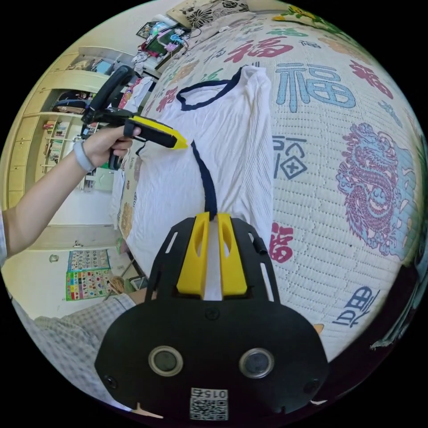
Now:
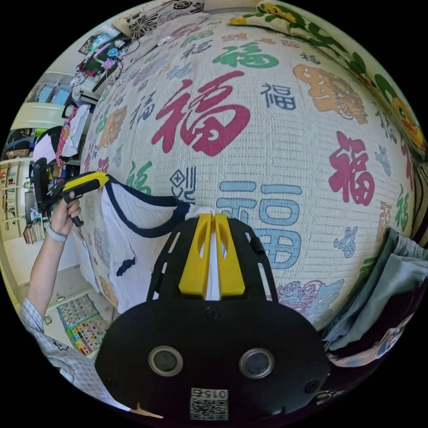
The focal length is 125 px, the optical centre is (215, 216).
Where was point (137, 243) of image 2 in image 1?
[189, 121]
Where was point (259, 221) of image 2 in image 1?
[311, 77]
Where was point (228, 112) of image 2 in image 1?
[280, 46]
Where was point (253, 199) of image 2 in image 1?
[303, 69]
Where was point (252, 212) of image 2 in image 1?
[304, 73]
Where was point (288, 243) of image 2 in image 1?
[341, 91]
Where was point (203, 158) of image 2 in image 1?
[265, 59]
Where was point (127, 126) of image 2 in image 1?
[201, 64]
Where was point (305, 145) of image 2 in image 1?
out of view
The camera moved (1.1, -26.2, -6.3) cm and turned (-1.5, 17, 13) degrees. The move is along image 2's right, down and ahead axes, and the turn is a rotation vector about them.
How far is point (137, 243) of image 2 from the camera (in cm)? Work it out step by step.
In image 1: (189, 121)
Lens distortion: too large to triangulate
Depth by eye ≈ 26.0 cm
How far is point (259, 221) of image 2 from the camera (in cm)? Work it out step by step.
In image 1: (311, 77)
Lens distortion: too large to triangulate
Depth by eye ≈ 17.1 cm
